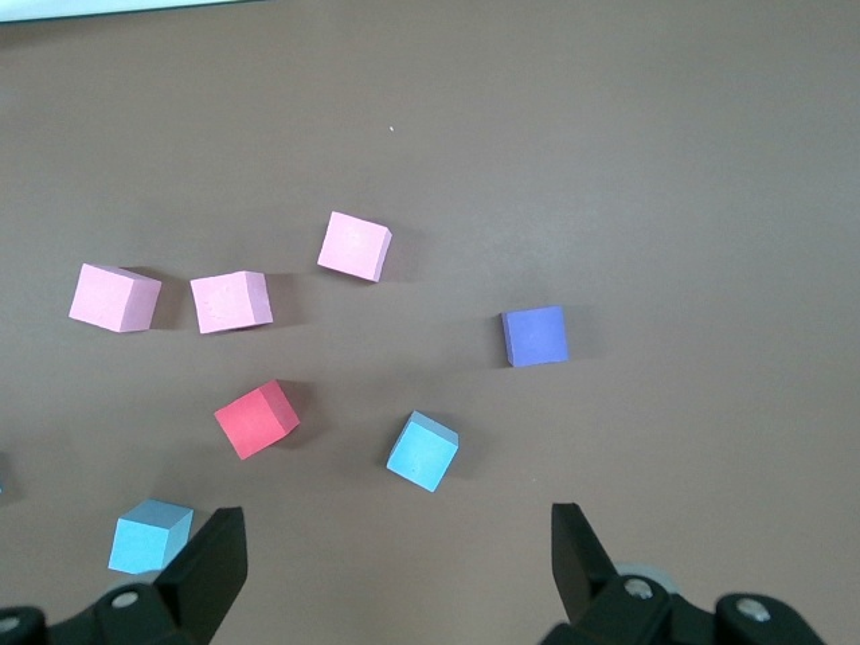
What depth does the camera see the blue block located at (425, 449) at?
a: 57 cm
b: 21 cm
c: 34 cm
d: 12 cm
a: 57 cm

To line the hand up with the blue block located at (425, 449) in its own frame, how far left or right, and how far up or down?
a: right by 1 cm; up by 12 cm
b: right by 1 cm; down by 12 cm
b: right by 1 cm; down by 12 cm

